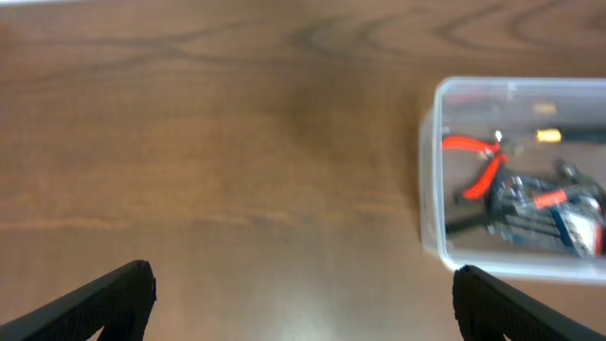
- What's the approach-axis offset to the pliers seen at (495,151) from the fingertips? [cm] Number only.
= 28.2
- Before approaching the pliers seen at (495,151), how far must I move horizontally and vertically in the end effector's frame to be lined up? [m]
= 0.238 to the right; 0.072 down
